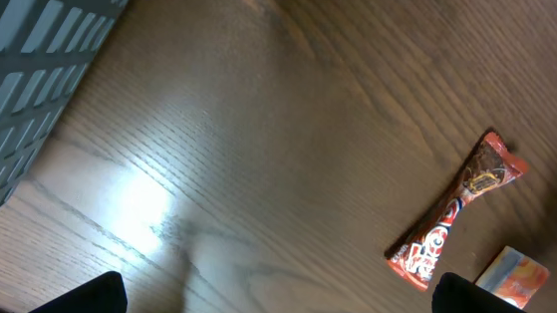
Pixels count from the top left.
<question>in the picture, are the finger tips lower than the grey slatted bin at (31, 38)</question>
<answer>yes</answer>
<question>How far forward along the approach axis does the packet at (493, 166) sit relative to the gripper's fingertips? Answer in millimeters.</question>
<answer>229</answer>
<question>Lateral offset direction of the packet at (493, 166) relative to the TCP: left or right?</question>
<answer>right</answer>
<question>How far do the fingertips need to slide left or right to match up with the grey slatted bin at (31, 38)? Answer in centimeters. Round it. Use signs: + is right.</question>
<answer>-12</answer>
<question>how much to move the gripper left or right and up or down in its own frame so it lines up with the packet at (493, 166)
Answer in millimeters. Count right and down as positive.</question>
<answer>221, 63</answer>
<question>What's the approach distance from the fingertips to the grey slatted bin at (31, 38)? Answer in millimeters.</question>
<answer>93</answer>
